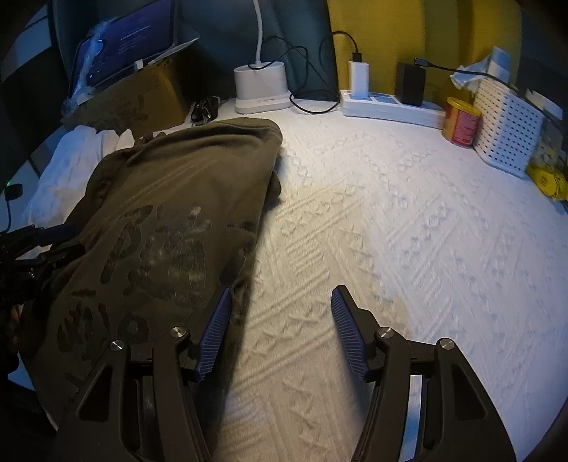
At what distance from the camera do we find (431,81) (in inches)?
9.23

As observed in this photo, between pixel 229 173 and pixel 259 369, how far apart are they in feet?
0.46

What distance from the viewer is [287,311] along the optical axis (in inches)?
4.76

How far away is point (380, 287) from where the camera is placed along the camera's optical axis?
0.12 m

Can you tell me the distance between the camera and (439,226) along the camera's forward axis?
0.14 metres

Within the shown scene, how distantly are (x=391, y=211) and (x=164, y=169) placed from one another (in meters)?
0.21

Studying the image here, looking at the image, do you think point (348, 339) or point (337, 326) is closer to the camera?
point (348, 339)

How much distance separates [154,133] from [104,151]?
103 millimetres

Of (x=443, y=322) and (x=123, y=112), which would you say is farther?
(x=123, y=112)

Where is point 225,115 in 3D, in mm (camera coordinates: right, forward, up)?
(-96, 329, 198)

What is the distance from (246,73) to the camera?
0.30 metres

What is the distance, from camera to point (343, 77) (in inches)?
11.44

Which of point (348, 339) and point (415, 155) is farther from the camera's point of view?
point (415, 155)

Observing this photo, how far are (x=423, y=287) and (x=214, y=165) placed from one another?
187 mm

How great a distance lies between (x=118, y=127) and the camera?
0.29m

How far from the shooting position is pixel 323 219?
0.16 metres

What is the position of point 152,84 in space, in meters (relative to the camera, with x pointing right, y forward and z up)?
(-0.214, 0.253, 0.243)

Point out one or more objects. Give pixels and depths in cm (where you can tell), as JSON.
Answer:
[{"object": "white power strip", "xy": [387, 107], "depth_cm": 25.8}, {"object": "perforated white plastic basket", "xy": [508, 132]}]
